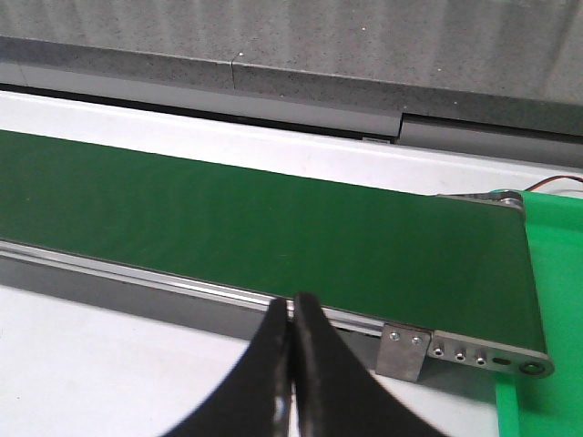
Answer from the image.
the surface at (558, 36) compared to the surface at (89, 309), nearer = The surface at (89, 309)
